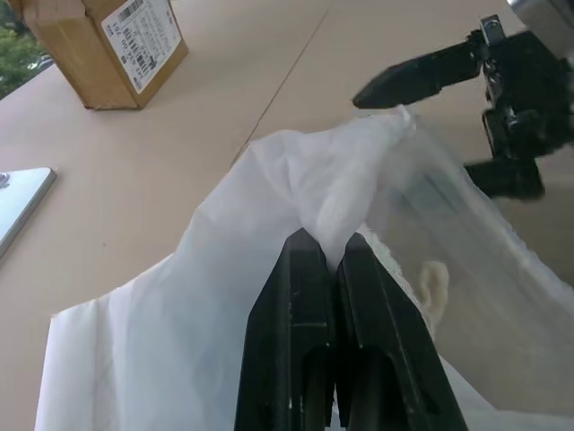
- is the drawstring bag @ 269,233 more distant from the lens than the surface at 520,111
Return a boolean.
- false
- In this picture, how far from the camera is the surface at 390,83? Give it in millimeters.
- 192 millimetres
- How far is the surface at 261,160 from where the picture was taken? Give it in millimeters.
- 120 millimetres
- Along the viewing direction, how far away is the surface at 126,109? Give it in millimeters.
- 325 millimetres
